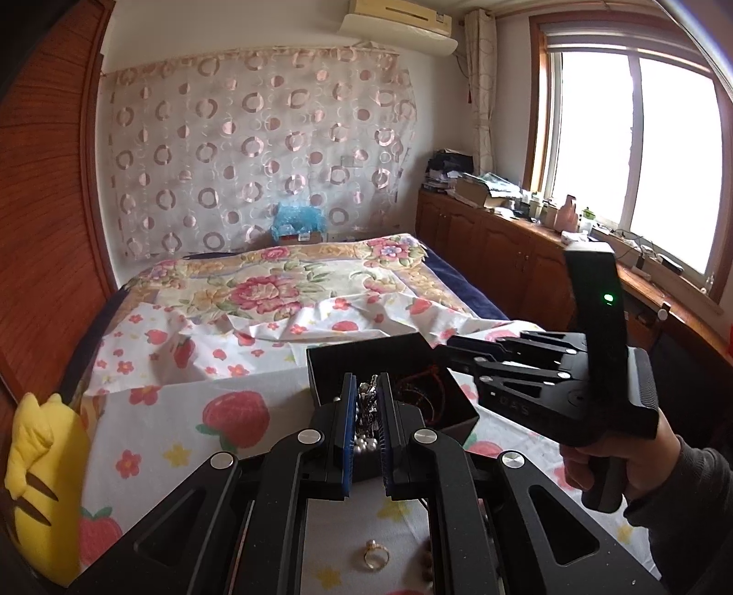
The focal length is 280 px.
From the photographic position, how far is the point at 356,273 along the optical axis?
47.33 inches

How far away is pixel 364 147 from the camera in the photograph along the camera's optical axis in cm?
186.1

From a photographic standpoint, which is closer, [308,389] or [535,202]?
[308,389]

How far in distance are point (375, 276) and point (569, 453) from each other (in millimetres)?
1074

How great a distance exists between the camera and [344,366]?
11.50 inches

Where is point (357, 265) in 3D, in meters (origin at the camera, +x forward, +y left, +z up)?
(1.262, 0.040, 0.142)

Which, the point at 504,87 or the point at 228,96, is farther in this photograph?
the point at 504,87

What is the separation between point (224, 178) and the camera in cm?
162.7

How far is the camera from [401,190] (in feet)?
7.02

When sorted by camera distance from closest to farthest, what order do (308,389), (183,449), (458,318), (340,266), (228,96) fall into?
(183,449) → (308,389) → (458,318) → (340,266) → (228,96)

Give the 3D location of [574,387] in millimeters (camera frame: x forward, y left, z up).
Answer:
(126, -121, -50)

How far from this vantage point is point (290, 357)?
707 millimetres

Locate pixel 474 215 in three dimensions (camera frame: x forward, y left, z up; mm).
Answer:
(1683, -693, 533)

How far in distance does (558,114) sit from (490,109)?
534 millimetres

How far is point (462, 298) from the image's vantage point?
1.07 metres

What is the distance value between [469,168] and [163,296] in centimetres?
214.0

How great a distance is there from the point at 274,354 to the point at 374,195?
1670 millimetres

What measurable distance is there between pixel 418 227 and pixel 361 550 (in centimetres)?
234.6

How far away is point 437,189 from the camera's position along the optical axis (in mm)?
2067

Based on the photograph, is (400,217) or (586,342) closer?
(586,342)

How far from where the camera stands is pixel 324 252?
1339 millimetres

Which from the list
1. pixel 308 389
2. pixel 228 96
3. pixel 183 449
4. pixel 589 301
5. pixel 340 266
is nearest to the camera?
pixel 589 301

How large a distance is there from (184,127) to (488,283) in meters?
2.24
